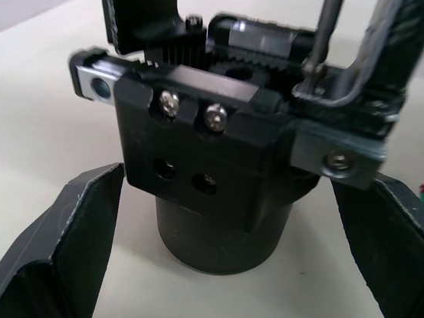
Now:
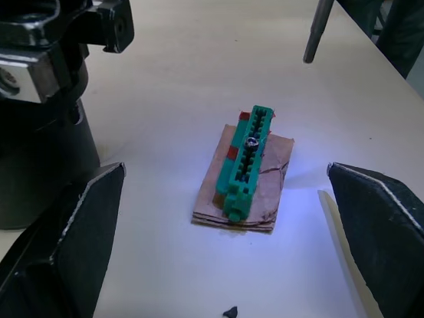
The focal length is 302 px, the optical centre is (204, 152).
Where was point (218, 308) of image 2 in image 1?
out of view
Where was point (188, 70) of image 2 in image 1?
hidden
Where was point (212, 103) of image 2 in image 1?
hidden
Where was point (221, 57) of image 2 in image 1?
hidden
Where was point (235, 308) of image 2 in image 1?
out of view
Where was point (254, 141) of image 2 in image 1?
out of view
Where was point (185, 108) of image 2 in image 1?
hidden
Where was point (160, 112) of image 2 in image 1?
hidden
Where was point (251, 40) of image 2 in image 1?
hidden
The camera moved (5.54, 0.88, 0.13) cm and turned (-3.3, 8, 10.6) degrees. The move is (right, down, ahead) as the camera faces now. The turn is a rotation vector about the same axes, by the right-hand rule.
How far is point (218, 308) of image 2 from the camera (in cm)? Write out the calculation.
Match in image 1: out of view, so can't triangulate
Depth by eye ≈ 7.9 cm
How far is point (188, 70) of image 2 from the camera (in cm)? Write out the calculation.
Match in image 1: hidden, so can't triangulate
Depth by eye ≈ 16.9 cm
